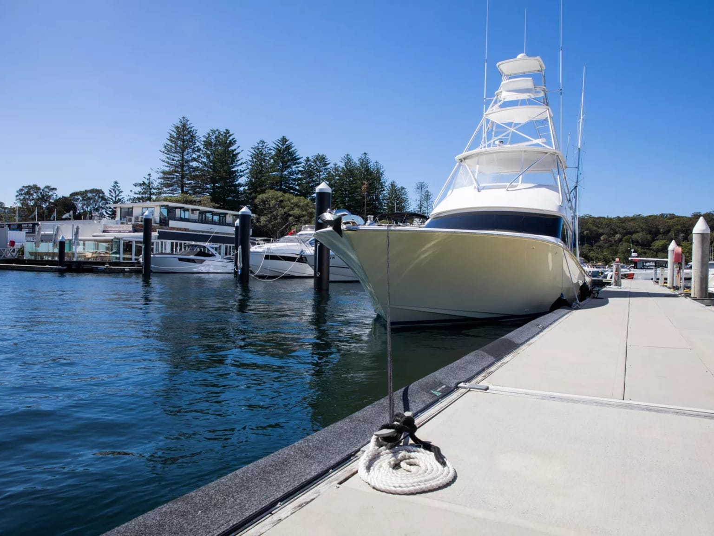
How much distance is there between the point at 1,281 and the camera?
23.2 meters

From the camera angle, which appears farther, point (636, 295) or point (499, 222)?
point (636, 295)

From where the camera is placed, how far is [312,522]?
1.97m

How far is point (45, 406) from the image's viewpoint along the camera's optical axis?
5.19m

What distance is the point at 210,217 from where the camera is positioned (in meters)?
50.2

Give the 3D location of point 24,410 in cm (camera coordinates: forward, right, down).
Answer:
(505, -334, 143)

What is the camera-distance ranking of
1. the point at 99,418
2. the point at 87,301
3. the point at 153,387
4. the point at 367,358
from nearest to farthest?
the point at 99,418, the point at 153,387, the point at 367,358, the point at 87,301

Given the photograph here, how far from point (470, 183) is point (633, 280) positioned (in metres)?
26.1

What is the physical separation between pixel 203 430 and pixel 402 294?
615 cm

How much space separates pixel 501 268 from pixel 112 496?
8.11 metres

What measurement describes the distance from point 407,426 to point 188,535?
126 centimetres

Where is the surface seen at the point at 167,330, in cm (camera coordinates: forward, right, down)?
(1024, -387, 127)

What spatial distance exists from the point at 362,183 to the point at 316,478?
204ft

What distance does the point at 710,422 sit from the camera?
3331 millimetres

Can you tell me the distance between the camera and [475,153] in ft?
44.4

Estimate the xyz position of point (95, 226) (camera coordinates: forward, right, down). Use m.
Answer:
(47.73, -24.84, -3.97)

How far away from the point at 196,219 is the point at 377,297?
41241 millimetres

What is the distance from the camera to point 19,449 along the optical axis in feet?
13.5

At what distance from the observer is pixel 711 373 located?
15.6 ft

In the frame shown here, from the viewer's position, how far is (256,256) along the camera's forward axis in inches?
1295

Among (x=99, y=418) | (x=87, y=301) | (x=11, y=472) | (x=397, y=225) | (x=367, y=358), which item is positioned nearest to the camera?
(x=11, y=472)

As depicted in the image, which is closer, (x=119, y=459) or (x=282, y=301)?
(x=119, y=459)

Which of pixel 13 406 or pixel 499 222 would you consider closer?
pixel 13 406
